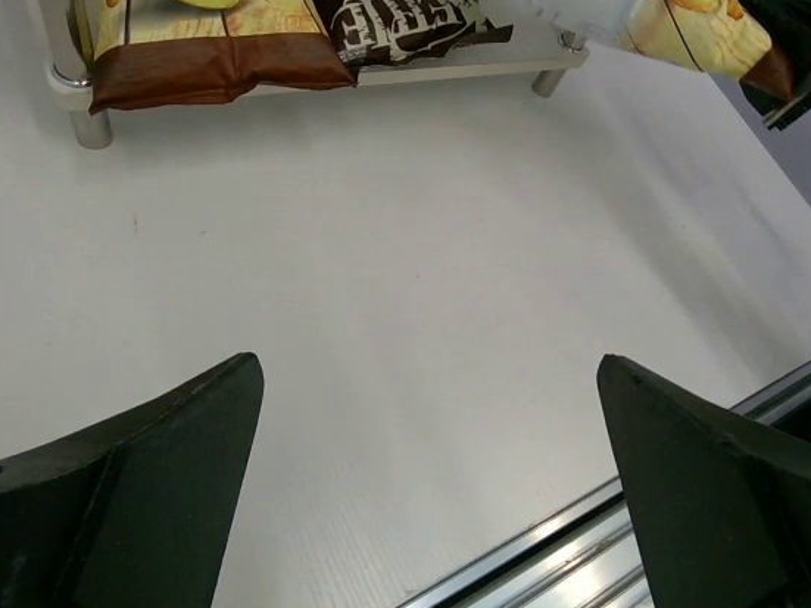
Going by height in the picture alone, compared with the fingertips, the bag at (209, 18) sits higher.
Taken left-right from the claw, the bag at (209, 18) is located 16 cm left.
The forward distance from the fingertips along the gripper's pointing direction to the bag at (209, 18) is 31 cm.
